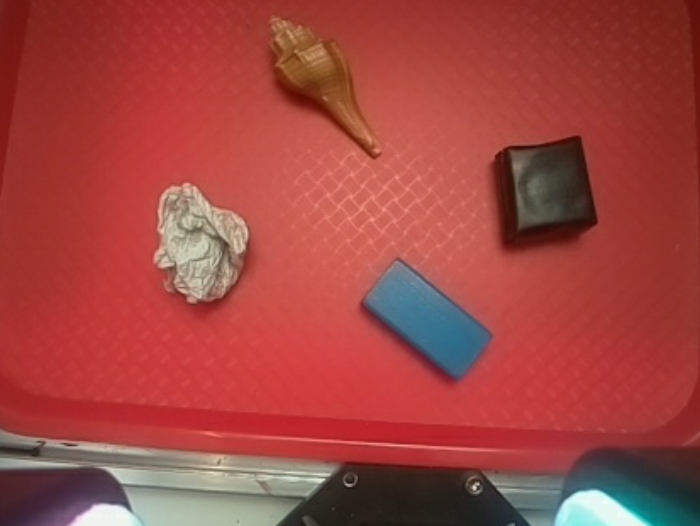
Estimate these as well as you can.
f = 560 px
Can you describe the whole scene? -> Four small objects lie spread out on a red tray with a textured surface: a brown spiral shell, a crumpled whitish wad, a blue rectangular block and a black boxy item. Parts of a gripper or its mount show along the bottom edge of the photo.
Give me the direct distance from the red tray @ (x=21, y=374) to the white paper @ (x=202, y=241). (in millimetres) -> 132
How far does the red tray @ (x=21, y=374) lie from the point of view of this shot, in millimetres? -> 286
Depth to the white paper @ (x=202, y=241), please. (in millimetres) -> 257
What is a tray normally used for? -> A tray is normally used for holding or carrying items.
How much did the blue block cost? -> I can't tell the price of the blue block from a photo.
